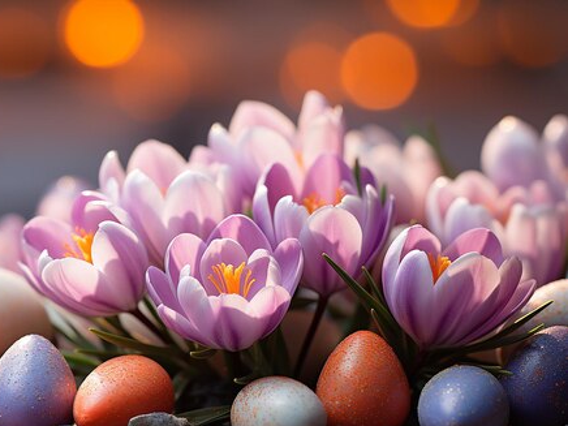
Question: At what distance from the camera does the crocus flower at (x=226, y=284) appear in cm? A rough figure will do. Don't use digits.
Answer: Sixty-one centimetres.

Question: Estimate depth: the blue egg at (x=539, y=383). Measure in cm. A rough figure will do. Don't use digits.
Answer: Sixty centimetres.

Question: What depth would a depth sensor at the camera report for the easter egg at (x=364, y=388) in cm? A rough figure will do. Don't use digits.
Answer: Sixty centimetres.

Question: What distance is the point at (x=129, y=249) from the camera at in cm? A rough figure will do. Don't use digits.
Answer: Sixty-two centimetres.

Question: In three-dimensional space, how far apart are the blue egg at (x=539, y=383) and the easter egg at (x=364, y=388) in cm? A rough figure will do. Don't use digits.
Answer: Seven centimetres.

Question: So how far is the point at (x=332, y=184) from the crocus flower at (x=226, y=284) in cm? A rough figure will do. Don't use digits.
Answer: Eight centimetres.

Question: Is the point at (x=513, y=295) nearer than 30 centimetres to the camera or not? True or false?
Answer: False.

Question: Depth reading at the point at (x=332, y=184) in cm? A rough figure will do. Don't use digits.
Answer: Sixty-six centimetres.

